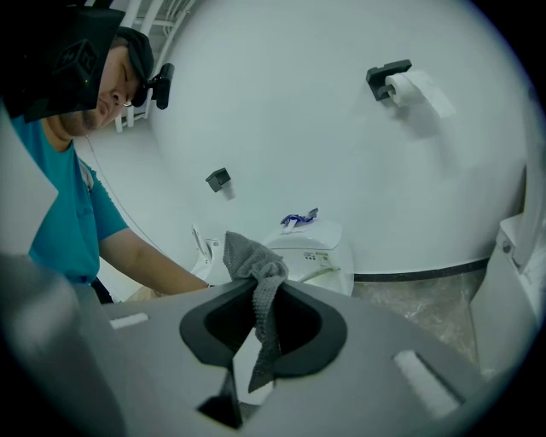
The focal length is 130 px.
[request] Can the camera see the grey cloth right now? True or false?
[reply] True.
